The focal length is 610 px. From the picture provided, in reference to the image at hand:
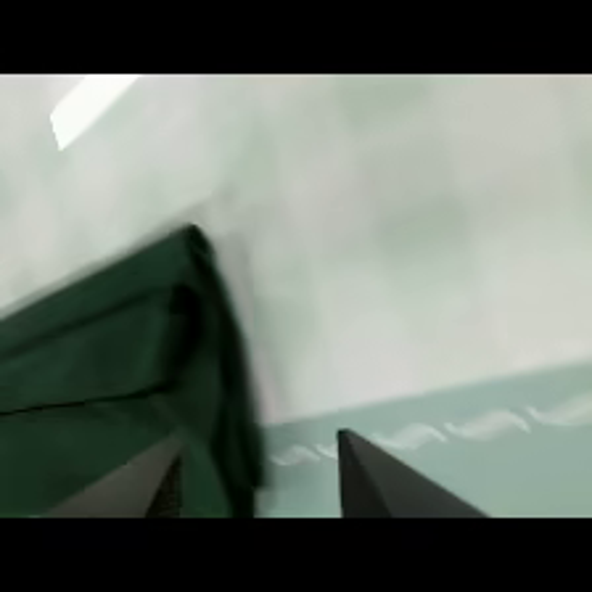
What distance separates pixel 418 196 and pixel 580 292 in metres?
0.074

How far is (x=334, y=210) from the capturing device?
286 mm

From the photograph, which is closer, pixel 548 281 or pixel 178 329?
pixel 548 281

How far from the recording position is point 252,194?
31.5 cm

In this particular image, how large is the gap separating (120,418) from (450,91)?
0.890ft

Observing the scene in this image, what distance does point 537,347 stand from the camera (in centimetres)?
23.9

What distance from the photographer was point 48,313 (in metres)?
0.434

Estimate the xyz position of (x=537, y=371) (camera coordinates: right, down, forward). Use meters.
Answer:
(0.112, 0.017, 0.241)

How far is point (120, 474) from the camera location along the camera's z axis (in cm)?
15.4

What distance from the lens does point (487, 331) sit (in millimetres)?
251

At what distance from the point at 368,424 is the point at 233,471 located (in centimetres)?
9.4

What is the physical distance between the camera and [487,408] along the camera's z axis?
10.13 inches

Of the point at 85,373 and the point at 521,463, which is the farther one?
the point at 85,373

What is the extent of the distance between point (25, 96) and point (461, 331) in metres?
0.331

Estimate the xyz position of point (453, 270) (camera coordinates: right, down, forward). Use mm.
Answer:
(83, -24, 255)

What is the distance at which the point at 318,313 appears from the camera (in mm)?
303

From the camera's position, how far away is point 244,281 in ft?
1.080

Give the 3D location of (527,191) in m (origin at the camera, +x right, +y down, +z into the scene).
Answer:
(0.103, -0.052, 0.231)

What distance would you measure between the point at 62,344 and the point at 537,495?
1.019 feet

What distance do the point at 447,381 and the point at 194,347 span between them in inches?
5.72
